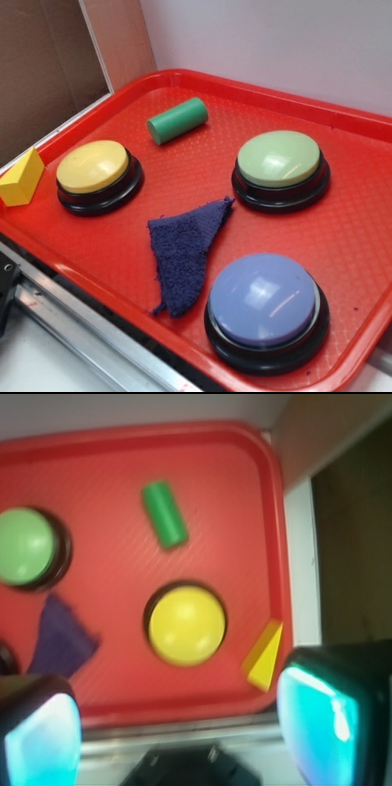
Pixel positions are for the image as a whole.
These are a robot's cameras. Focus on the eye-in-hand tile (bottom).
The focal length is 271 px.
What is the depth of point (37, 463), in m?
0.272
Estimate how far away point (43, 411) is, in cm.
22.9
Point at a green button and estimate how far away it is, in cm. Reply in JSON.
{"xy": [18, 546], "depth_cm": 24.5}
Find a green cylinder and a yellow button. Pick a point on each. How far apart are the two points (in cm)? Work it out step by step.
Green cylinder: pixel (164, 514), depth ≈ 25.2 cm
Yellow button: pixel (185, 623), depth ≈ 25.1 cm
Difference in the image plane ≈ 10.4 cm
Depth difference = 25.2 − 25.1 = 0.1 cm
Straight-line distance = √(difference in the image plane² + depth difference²) = √(10.4² + 0.1²) = 10.4 cm
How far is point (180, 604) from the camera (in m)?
0.250
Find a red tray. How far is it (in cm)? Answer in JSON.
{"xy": [242, 493], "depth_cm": 28.2}
